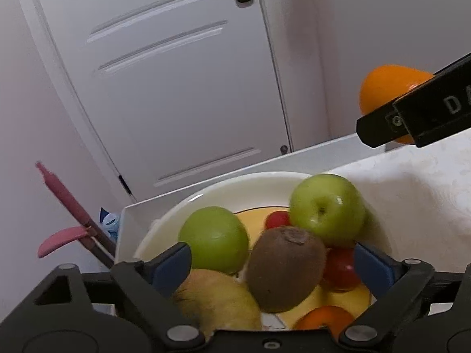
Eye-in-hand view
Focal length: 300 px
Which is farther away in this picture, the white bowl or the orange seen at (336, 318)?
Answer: I'd go with the white bowl.
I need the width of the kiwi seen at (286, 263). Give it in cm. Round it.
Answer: Around 5 cm, I'd say.
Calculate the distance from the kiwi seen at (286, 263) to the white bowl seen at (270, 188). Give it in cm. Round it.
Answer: The distance is about 11 cm.
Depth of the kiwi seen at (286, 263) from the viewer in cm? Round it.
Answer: Close to 17 cm.
